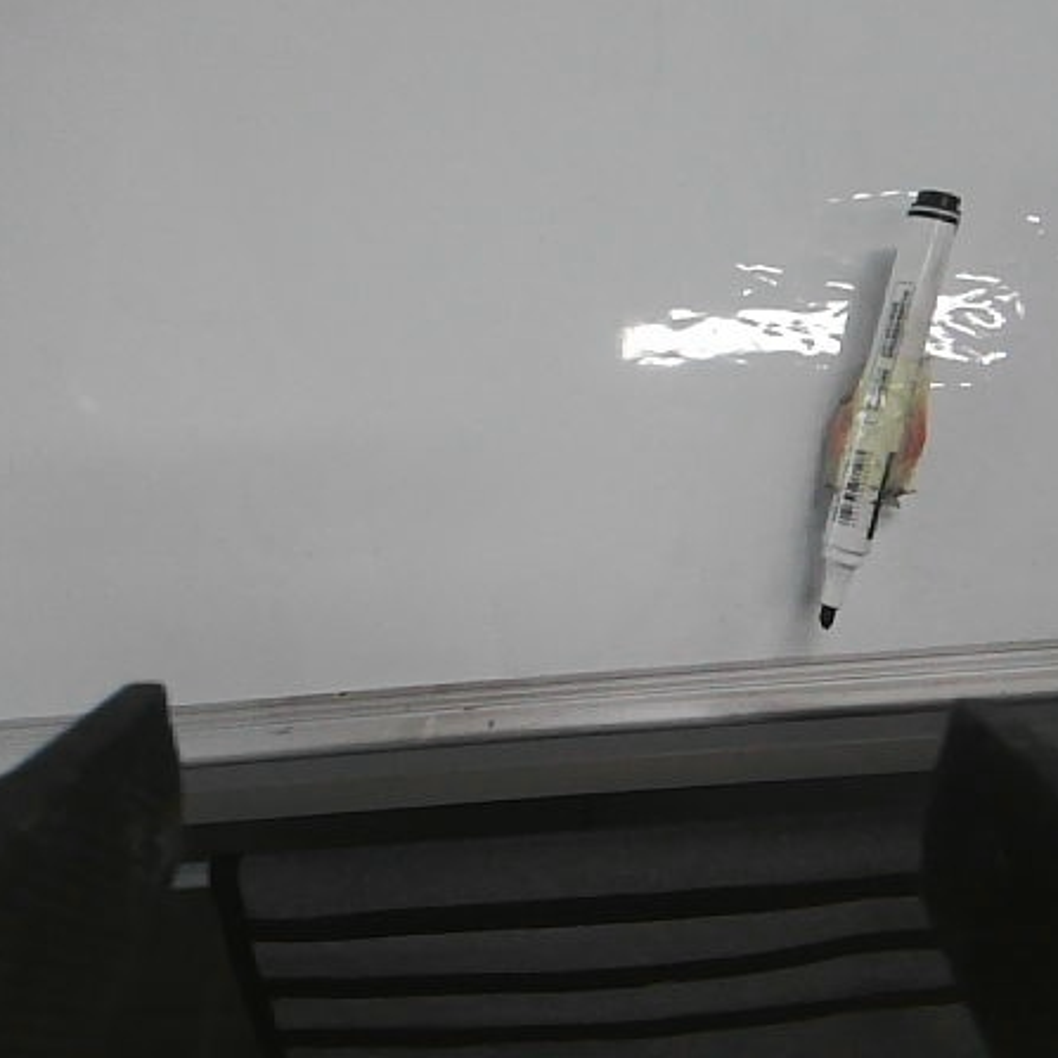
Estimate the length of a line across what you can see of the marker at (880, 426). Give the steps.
Actual size ≈ 13.5 cm
Edge pixels: (821, 624), (949, 196)
Size in pixels = √((949 − 821)² + (624 − 196)²) = 447 px
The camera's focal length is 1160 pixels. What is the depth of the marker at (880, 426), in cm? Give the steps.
Depth = focal length × actual size ÷ size in pixels = 1160 × 13.5 ÷ 447 = 35.0 cm
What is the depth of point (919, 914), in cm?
48.6
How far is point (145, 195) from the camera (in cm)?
37.4
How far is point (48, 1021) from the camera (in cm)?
8.8
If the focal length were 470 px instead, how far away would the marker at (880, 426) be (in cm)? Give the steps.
Depth = focal length × actual size ÷ size in pixels = 470 × 13.5 ÷ 447 = 14.2 cm
